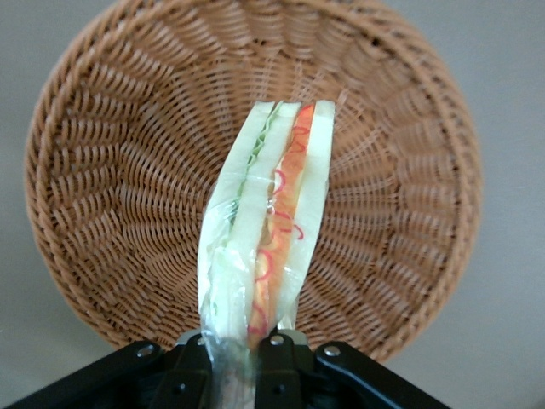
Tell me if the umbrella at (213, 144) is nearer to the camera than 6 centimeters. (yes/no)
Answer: no umbrella in this image
Find a sandwich and give the pixel.
Answer: (267, 222)
